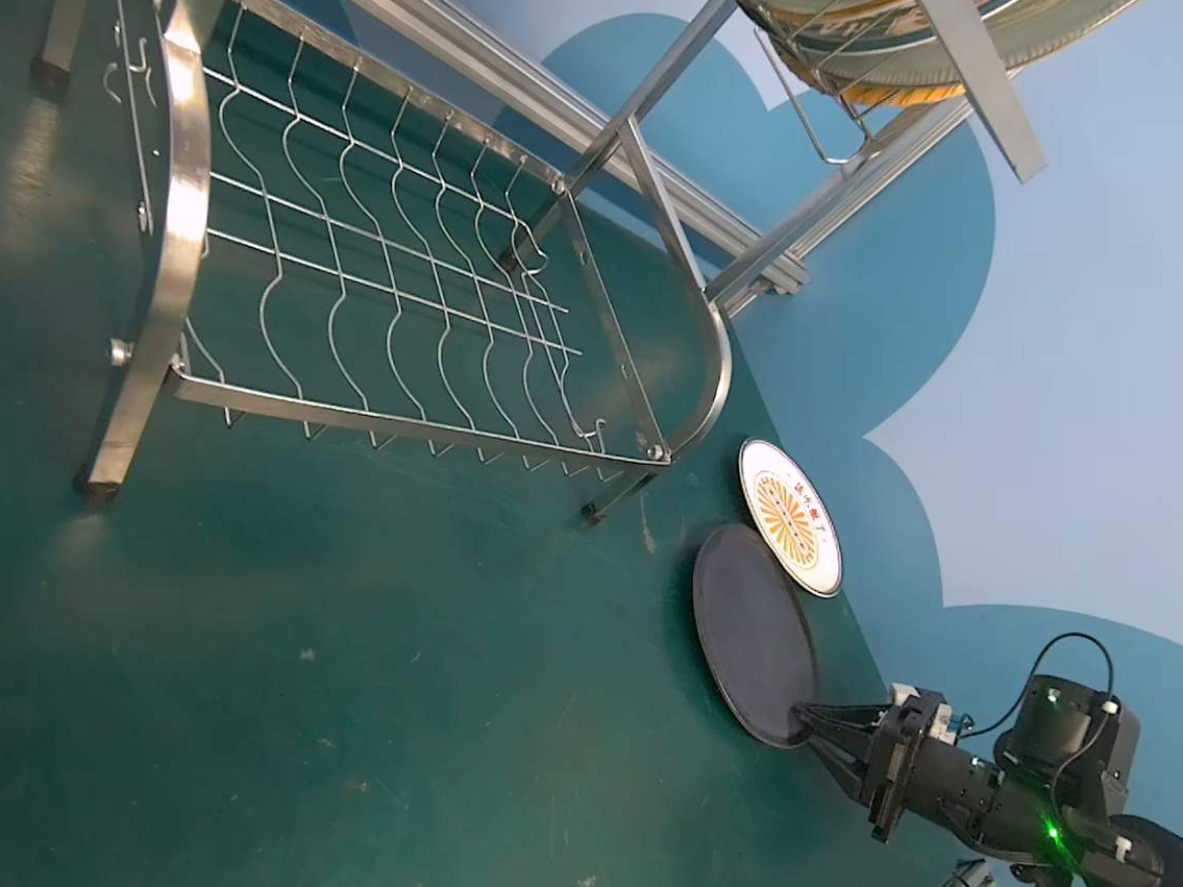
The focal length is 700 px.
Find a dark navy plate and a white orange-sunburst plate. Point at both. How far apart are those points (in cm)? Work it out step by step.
Dark navy plate: at (752, 629), depth ≈ 59.5 cm
White orange-sunburst plate: at (789, 516), depth ≈ 72.8 cm
Offset in the image plane ≈ 11.2 cm
Depth offset = 72.8 - 59.5 = 13.3 cm
Distance = √(offset in the image plane² + depth offset²) = √(11.2² + 13.3²) = 17.4 cm
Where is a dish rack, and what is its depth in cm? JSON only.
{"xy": [182, 179], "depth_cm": 20.8}
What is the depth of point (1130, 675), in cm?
70.0
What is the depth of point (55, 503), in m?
0.272
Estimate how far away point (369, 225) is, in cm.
45.8
